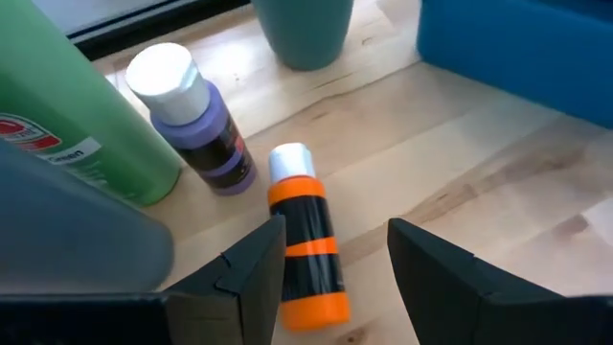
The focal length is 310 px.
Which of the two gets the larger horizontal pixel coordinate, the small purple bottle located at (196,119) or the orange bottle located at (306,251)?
The orange bottle.
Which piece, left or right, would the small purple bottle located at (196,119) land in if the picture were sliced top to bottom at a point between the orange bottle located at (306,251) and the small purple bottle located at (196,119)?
Left.
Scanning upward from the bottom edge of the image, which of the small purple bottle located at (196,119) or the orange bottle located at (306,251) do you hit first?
The orange bottle.
